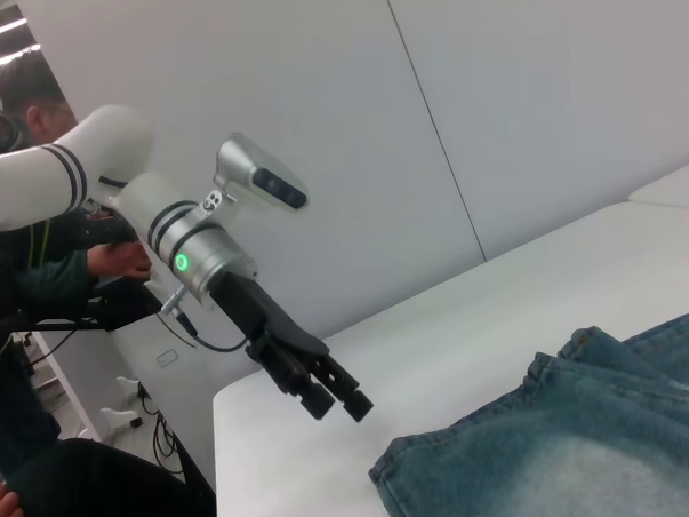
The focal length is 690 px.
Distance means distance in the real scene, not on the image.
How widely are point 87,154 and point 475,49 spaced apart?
0.505 meters

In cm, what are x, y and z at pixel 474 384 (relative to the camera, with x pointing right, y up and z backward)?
(11.2, -10.9, -59.3)

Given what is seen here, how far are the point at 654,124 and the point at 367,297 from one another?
45.1cm

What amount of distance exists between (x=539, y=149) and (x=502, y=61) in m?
0.125

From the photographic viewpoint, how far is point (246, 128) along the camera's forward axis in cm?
84.0

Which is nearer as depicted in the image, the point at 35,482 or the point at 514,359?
the point at 514,359

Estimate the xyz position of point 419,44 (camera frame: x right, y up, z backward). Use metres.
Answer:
(0.093, 0.265, -0.860)

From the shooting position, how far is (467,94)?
0.882m

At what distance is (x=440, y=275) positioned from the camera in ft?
3.020

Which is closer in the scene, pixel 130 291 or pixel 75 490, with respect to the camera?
pixel 75 490

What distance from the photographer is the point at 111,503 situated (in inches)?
33.83

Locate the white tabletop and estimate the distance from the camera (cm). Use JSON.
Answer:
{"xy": [465, 355], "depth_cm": 65.9}

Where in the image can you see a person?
(42, 276)

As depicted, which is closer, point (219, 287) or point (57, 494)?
point (219, 287)

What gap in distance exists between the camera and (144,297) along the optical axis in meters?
1.654

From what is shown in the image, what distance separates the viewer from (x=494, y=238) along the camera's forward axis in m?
0.926

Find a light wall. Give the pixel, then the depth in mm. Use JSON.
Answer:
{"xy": [499, 103], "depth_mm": 891}

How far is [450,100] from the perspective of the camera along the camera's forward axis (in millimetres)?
879

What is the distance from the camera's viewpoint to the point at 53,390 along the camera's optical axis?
345.9cm

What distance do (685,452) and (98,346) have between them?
3168 mm
